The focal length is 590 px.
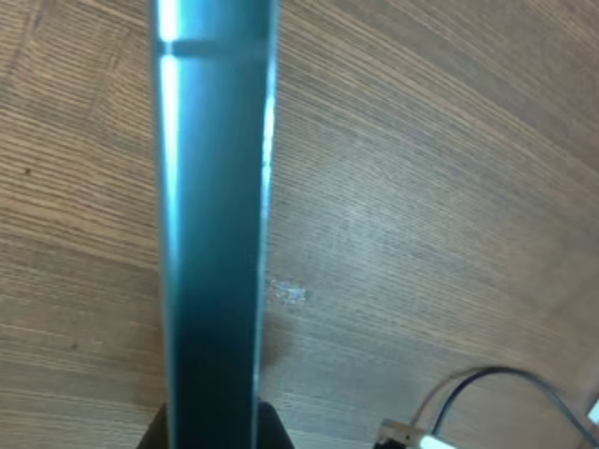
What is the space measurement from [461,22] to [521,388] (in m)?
0.289

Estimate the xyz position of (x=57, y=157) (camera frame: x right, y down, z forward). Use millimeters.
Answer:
(-107, -30, 249)

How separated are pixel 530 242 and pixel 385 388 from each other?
0.139 metres

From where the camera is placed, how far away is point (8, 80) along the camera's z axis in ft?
0.751

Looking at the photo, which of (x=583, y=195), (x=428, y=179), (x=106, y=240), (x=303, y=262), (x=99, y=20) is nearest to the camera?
(x=99, y=20)

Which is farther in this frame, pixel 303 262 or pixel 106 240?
pixel 303 262

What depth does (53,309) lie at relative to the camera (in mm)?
271

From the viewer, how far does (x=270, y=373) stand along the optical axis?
0.350 meters

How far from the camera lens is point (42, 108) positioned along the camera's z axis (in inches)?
9.42

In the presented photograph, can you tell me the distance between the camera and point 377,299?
371 mm

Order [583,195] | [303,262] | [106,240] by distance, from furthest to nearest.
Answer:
[583,195]
[303,262]
[106,240]

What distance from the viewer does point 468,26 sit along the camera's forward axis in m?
0.334

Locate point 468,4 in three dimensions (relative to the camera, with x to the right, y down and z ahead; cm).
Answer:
(8.9, -11.7, 32.9)

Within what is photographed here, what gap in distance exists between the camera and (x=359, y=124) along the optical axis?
32.1 cm

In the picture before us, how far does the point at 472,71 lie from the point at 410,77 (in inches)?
1.67

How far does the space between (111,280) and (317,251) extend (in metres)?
0.116

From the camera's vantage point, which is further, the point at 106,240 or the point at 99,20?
the point at 106,240

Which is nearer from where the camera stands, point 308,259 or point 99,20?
point 99,20

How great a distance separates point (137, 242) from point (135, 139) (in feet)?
0.169

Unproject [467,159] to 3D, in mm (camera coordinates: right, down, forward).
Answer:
(98, -39, 367)

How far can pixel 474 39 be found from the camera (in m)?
0.339

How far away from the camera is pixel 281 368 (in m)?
0.353

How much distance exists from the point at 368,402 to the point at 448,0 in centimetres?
25.1
